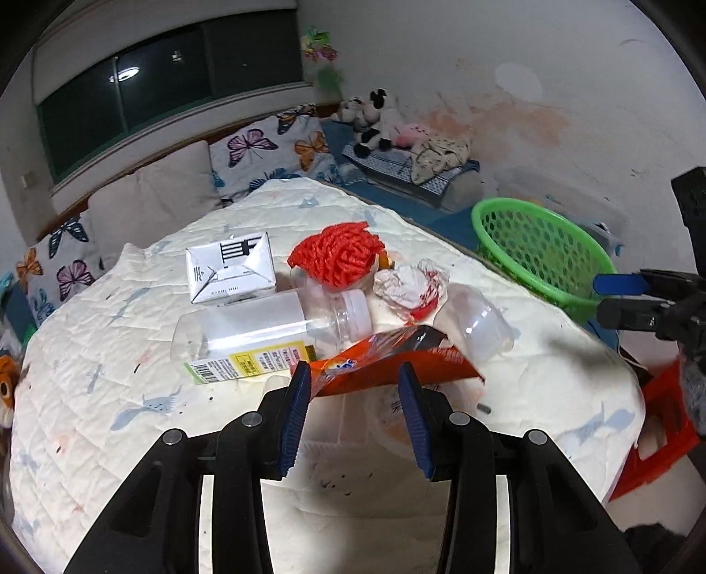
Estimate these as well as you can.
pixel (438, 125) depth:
40.0 inches
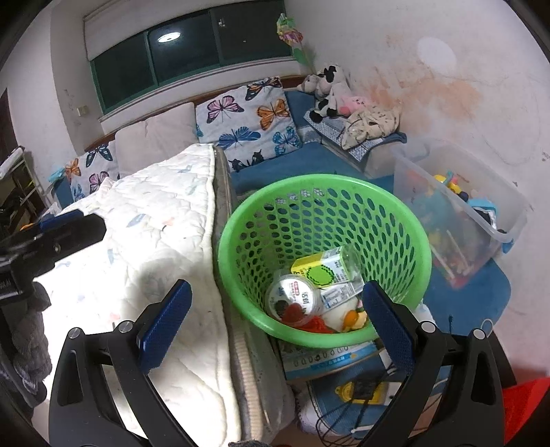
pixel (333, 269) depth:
12.7 inches
